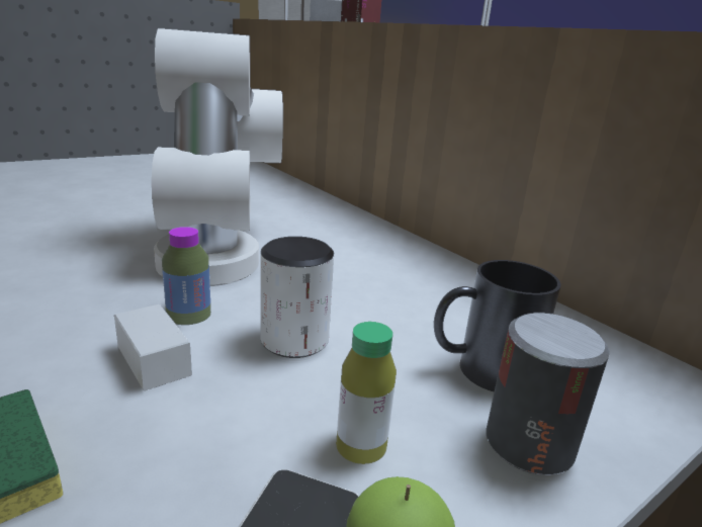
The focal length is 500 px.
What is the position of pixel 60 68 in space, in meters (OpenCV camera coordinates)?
(-0.654, -0.439, 1.137)

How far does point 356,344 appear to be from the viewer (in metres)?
0.368

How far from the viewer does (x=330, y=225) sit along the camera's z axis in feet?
2.984

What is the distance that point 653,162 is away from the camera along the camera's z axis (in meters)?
0.555

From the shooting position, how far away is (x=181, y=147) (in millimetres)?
642

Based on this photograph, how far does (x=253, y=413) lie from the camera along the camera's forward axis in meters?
0.443

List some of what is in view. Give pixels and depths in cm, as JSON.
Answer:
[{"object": "bottle", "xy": [366, 394], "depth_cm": 37.2}, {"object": "can", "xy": [545, 391], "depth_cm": 36.7}]

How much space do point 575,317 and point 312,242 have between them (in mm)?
365

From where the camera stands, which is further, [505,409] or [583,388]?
[505,409]

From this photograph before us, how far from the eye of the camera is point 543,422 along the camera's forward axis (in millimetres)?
376

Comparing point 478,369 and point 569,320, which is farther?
point 478,369

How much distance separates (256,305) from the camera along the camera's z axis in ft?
2.029

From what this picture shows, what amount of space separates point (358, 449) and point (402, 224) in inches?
22.67

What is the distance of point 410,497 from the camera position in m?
0.296

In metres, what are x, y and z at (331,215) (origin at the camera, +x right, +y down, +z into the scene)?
(-0.037, -0.090, 0.957)

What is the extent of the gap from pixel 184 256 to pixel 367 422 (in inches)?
10.99

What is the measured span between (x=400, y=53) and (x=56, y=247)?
2.024ft

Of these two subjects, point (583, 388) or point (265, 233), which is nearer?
point (583, 388)
